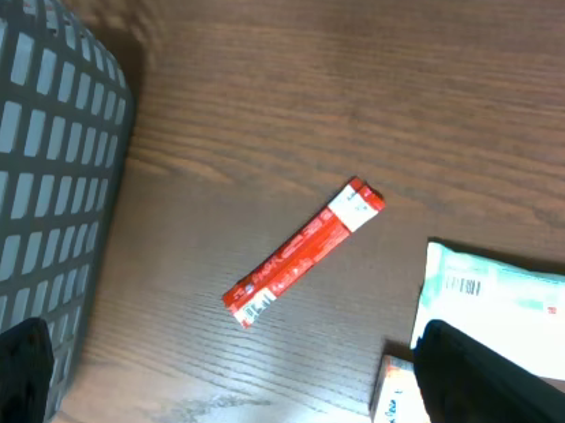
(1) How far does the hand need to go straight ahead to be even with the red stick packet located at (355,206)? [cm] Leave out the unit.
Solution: 25.0
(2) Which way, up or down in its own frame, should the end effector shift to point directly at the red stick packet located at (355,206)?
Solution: down
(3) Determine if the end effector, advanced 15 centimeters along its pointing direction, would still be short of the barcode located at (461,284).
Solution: yes
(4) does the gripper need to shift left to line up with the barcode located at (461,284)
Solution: no
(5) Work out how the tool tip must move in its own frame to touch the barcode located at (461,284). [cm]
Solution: 17.7 right, 14.2 down, 19.8 forward
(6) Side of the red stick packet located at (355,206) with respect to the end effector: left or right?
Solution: right
